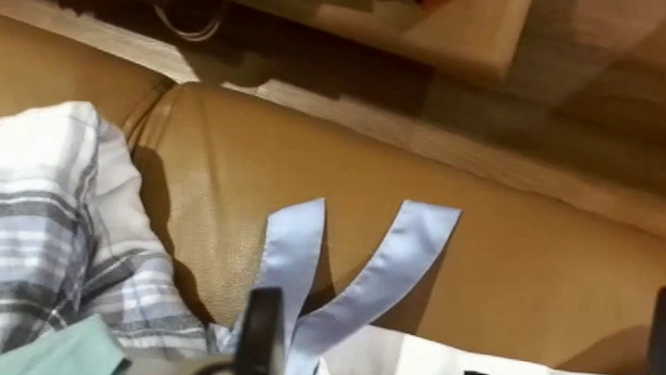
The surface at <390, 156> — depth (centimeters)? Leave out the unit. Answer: 39.8
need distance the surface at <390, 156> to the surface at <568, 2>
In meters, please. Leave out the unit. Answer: 0.578
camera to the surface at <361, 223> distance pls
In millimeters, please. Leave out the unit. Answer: 373
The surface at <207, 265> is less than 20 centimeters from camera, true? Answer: no
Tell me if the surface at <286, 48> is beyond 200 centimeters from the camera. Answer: no
